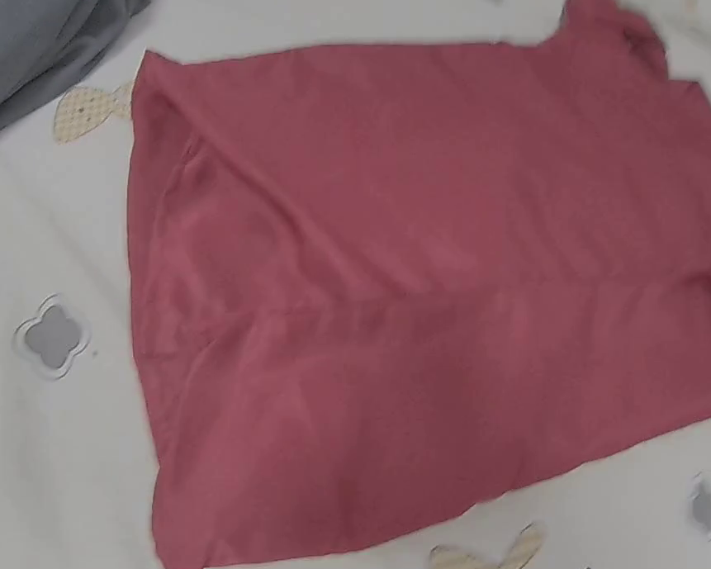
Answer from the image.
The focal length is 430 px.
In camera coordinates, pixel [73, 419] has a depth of 8 in.
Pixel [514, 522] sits 8 in from the camera.
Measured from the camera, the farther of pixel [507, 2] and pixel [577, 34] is pixel [507, 2].
